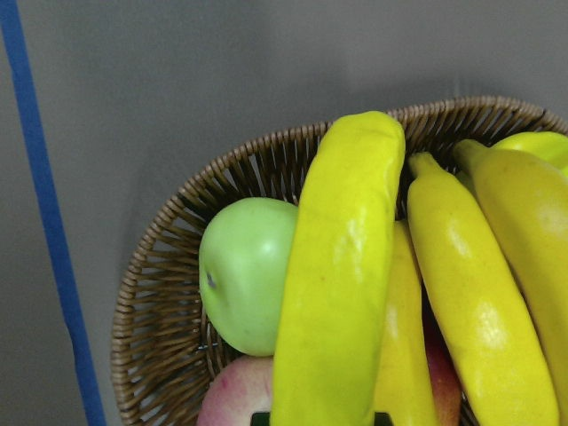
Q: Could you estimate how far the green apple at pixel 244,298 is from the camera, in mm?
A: 189 millimeters or so.
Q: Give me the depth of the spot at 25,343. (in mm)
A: About 235 millimeters.
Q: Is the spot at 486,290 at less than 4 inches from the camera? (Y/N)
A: N
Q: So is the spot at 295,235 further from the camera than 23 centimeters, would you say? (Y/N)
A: N
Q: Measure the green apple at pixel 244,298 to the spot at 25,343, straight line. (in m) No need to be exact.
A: They're about 0.14 meters apart.
